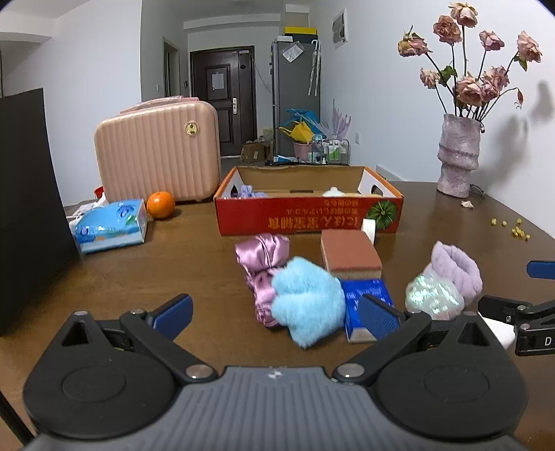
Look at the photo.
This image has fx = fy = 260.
The camera is separated from pixel <248, 169> by 61cm.
Along the camera's viewing axis, pixel <478, 307> is 16cm out.
The camera depth at pixel <363, 406> is 5cm.
From the lens, pixel <284, 128> is about 275cm away.
From the viewpoint of this photo, pixel <356, 336> is 23cm away.
Depth comparison of pixel <292, 113> and pixel <220, 82>: the farther is pixel <220, 82>.
A straight line from pixel <478, 307> to pixel <356, 336> would be 12cm long.
